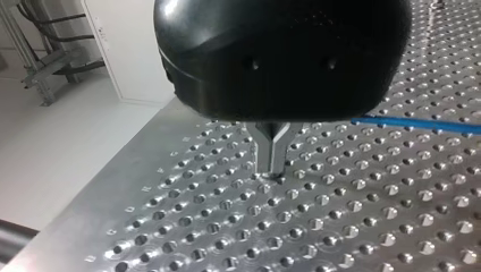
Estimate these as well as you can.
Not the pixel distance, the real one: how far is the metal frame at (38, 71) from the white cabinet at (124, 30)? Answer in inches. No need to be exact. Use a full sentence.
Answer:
In the real scene, the metal frame at (38, 71) and the white cabinet at (124, 30) are separated by 22 inches, point to point.
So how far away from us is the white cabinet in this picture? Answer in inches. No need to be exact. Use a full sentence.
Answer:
Measured from the camera, the white cabinet is 56 inches away.
